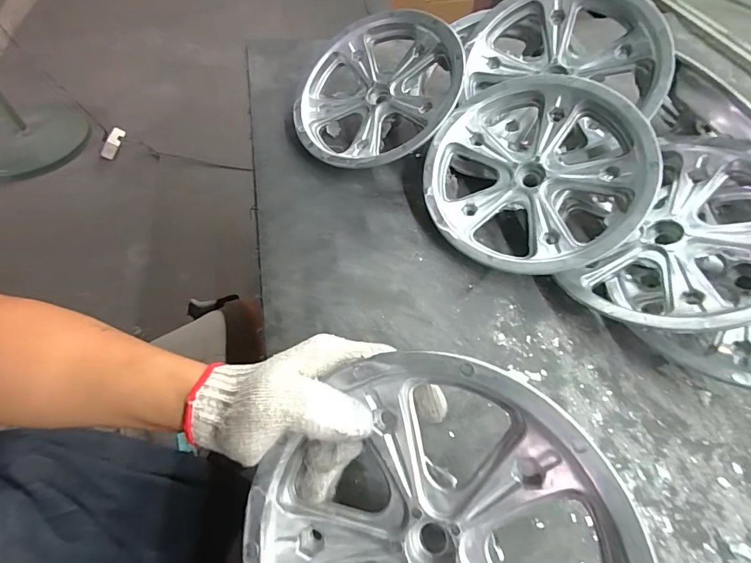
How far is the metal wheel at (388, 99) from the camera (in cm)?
51.0
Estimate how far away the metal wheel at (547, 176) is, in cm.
43.4
